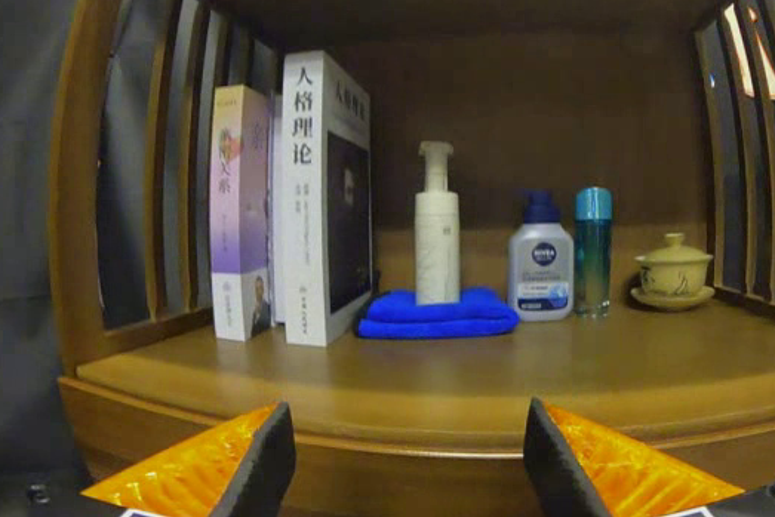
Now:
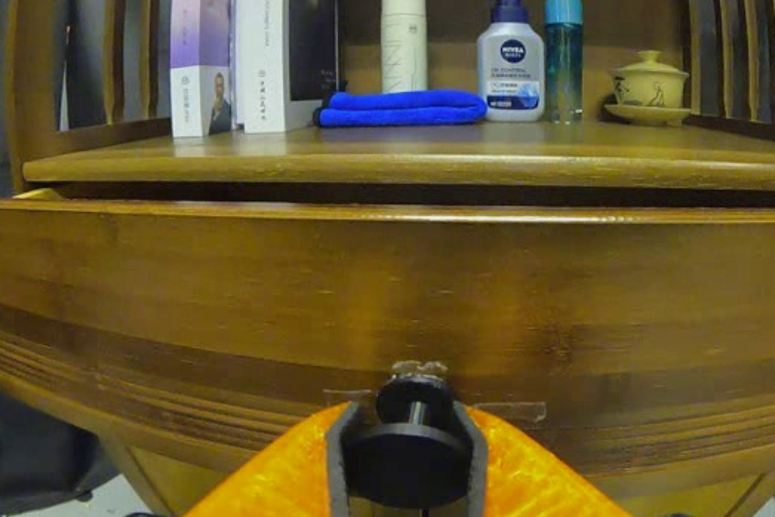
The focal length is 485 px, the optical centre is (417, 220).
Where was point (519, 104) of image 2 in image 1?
[549, 305]
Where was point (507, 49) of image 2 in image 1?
[538, 252]
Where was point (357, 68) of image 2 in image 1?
[390, 256]
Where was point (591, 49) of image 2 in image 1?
[619, 232]
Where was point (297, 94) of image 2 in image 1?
[336, 302]
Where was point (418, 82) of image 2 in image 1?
[451, 283]
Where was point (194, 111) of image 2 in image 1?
[237, 316]
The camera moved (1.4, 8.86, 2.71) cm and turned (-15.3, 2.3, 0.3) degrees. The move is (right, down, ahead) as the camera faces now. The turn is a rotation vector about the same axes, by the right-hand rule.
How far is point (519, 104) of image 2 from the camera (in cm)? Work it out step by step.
Same point in image 1: (549, 305)
Lens distortion: too large to triangulate
Depth by eye ≈ 41.1 cm
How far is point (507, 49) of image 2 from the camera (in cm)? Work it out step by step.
Same point in image 1: (538, 252)
Lens distortion: too large to triangulate
Depth by eye ≈ 39.5 cm
